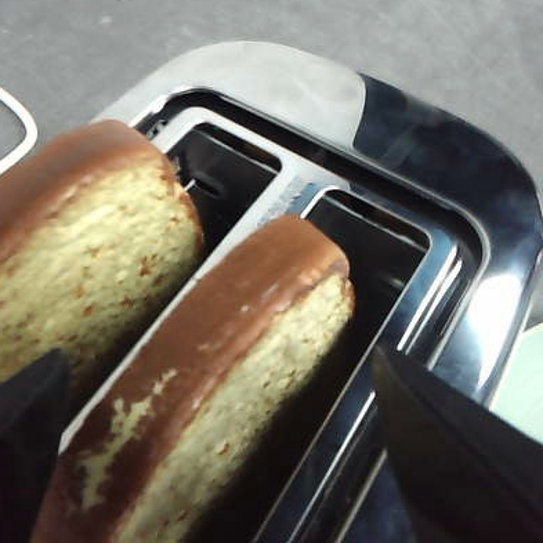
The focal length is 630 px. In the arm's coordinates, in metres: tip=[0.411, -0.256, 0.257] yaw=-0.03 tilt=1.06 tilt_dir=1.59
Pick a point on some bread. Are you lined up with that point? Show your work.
Bread: pixel (213, 412)
Spot straight below the gripper: (229, 369)
Error right in the image ≈ -0.004 m
Error up in the image ≈ -0.006 m
Image right, in the arm's axes = (cos(yaw), sin(yaw)) = (cos(-0.03), sin(-0.03)) = (1.000, -0.030)
Image up, in the arm's axes = (-sin(yaw), cos(yaw)) = (0.030, 1.000)
Move = error right · image right + error up · image up = -0.004 · (1.000, -0.030) + (-0.006) · (0.030, 1.000) = (-0.004, -0.006) m
Target = tip + move = (0.411, -0.256) + (-0.004, -0.006) = (0.407, -0.262) m
Distance to move = √((-0.004)² + (-0.006)²) = 0.007 m
Lined up (within 0.02 m)? 0.007 < 0.02, so yes
